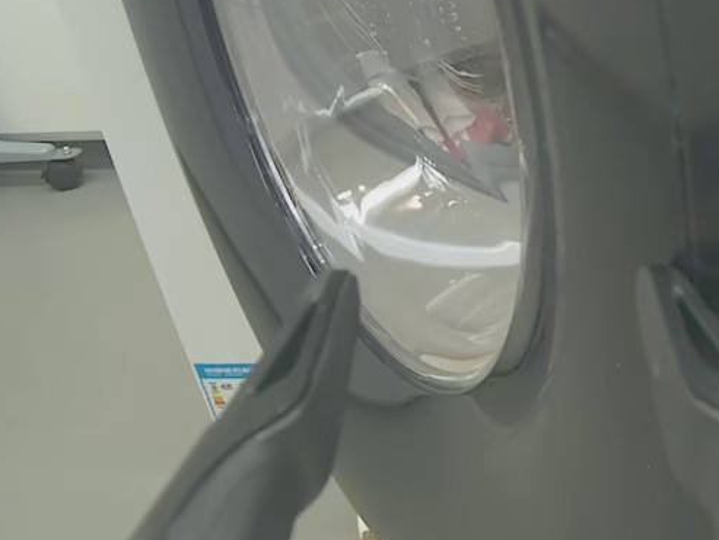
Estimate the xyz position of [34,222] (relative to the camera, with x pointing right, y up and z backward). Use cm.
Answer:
(-49.0, 7.5, -118.5)

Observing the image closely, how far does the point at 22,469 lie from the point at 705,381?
787 mm

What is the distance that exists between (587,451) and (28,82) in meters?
1.215

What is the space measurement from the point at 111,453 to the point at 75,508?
64mm

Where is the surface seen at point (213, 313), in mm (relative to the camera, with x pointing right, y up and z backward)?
(-112, -33, -600)

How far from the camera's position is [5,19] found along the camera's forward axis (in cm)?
112.3

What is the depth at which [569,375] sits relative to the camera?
0.494 feet

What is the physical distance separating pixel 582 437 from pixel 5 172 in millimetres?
1378

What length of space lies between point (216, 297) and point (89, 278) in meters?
0.502

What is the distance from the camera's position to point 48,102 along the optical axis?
47.19 inches

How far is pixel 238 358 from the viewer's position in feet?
2.054

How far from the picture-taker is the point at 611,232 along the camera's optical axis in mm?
117

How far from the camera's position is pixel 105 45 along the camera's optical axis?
0.486 metres

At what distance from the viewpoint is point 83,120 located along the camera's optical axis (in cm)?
120.8

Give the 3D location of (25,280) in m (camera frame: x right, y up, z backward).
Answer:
(-0.439, -0.012, -1.043)

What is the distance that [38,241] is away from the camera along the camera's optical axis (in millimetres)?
1127

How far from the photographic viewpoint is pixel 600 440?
0.148 meters
